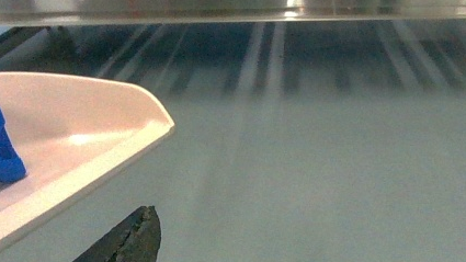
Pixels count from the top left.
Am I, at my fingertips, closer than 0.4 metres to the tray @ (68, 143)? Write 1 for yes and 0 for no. 1
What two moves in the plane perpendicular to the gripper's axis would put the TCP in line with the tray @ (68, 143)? left by 0.163 metres; down by 0.088 metres
